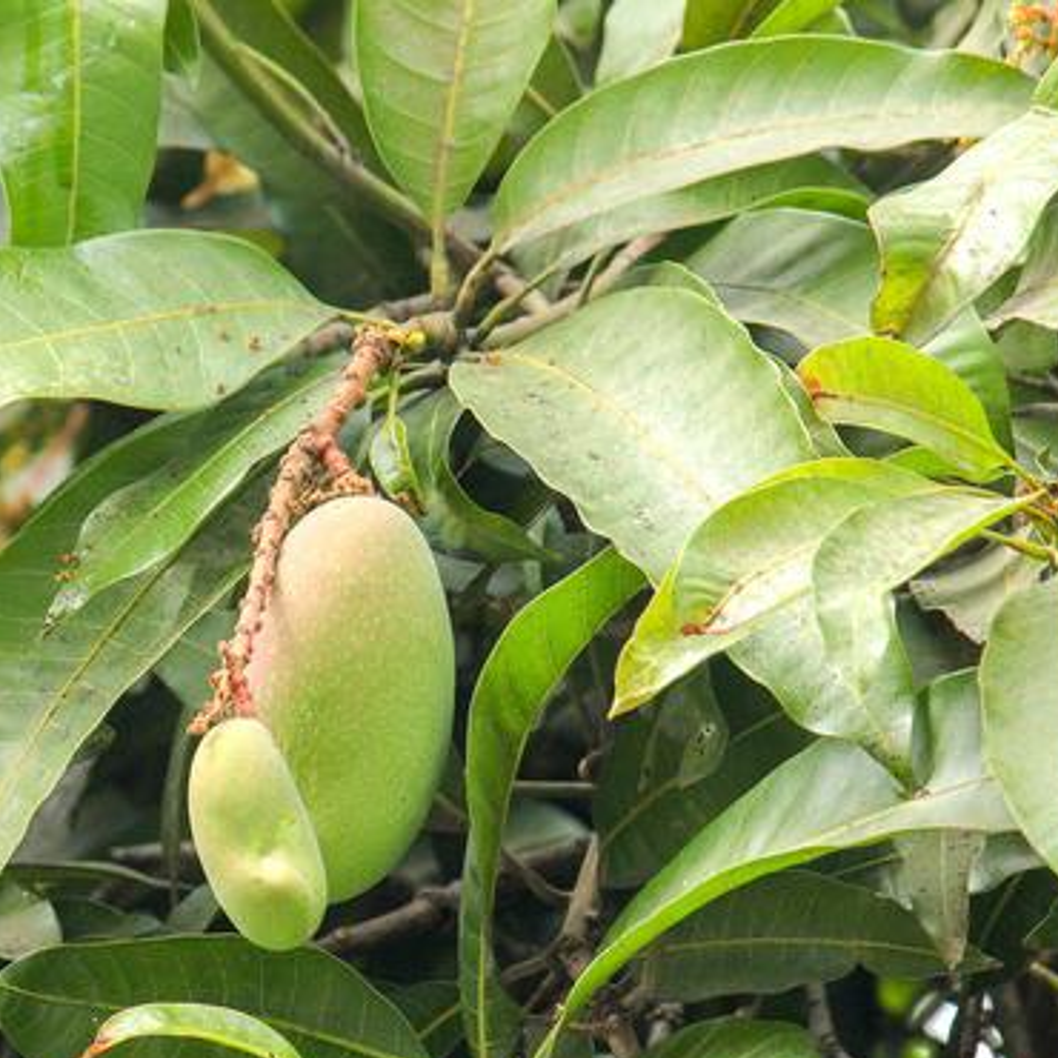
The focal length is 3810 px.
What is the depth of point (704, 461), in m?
0.86
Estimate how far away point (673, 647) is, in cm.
80.9
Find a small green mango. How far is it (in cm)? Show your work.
Pixel: (358, 681)
Edges: (350, 498), (364, 890)
Apparent size = √((364 - 350)² + (890 - 498)²) = 392 px
Physical size ≈ 8.7 cm
Depth = focal length · physical size / apparent size = 3810 · 8.7 / 392 = 84.6 cm
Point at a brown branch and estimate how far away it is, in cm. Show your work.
Pixel: (284, 510)
Edges: (201, 733), (376, 327)
Apparent size = √((376 - 201)² + (733 - 327)²) = 442 px
Physical size ≈ 10.1 cm
Depth = focal length · physical size / apparent size = 3810 · 10.1 / 442 = 87.1 cm
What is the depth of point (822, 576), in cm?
79.1
